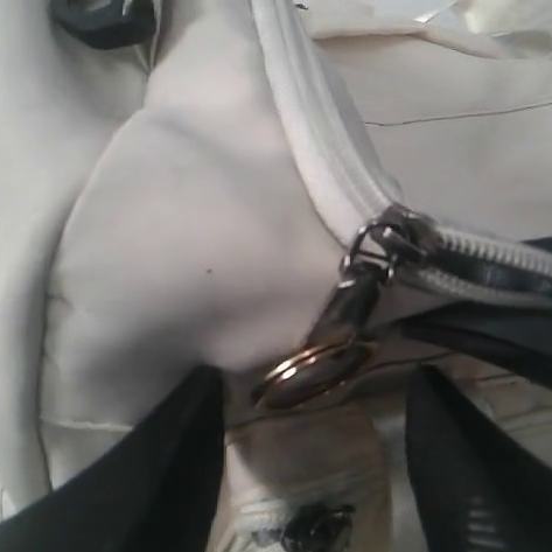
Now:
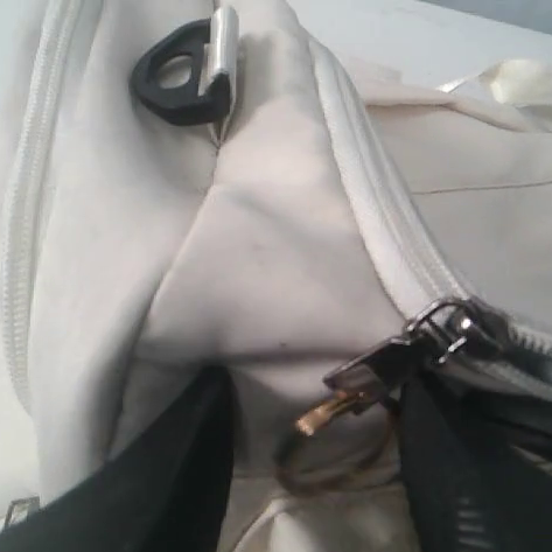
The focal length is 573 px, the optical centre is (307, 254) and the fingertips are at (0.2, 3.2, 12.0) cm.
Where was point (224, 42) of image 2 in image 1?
out of view
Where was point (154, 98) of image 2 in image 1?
[73, 20]
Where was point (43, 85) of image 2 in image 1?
out of view
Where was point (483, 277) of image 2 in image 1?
[448, 202]
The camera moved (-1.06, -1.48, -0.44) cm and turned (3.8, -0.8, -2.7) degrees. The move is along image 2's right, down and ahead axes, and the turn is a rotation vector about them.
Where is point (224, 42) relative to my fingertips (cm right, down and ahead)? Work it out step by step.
Match in image 1: out of view, so can't triangulate
Estimated depth ≈ 15.4 cm
Right of the camera = (x − centre x) × depth / focal length = (224 − 307) × 15.4 / 573 = -2.2 cm
Down from the camera = (y − centre y) × depth / focal length = (42 − 254) × 15.4 / 573 = -5.7 cm
Offset = (right, down, depth) − fingertips = (-2.2, -5.7, 15.4) − (0.2, 3.2, 12.0) = (-2.4, -8.9, 3.4) cm
Would the fingertips close on that exact spot? no
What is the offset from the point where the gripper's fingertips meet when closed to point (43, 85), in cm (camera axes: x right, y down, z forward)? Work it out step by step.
Match in image 1: out of view, so can't triangulate
Estimated depth ≈ 14.9 cm
Right of the camera = (x − centre x) × depth / focal length = (43 − 307) × 14.9 / 573 = -6.9 cm
Down from the camera = (y − centre y) × depth / focal length = (85 − 254) × 14.9 / 573 = -4.4 cm
Offset = (right, down, depth) − fingertips = (-6.9, -4.4, 14.9) − (0.2, 3.2, 12.0) = (-7.1, -7.6, 2.9) cm
Would the fingertips close on that exact spot? no
